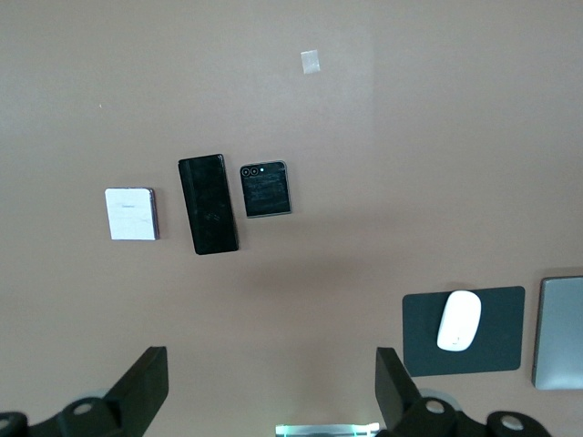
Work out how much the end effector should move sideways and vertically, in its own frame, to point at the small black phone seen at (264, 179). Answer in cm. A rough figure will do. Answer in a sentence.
The in-plane displacement from the gripper axis to the small black phone seen at (264, 179) amounts to 4 cm to the left and 9 cm up.

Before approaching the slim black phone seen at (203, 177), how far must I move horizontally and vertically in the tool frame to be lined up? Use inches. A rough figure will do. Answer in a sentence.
The sideways and vertical offset from the gripper's axis to the slim black phone seen at (203, 177) is 5 in to the left and 4 in up.

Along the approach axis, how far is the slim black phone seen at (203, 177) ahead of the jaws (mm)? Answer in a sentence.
Ignoring sideways offset, the slim black phone seen at (203, 177) is ahead of the fingertips along the tool axis by 399 mm.

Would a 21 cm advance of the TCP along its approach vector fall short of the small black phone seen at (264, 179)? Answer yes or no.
yes

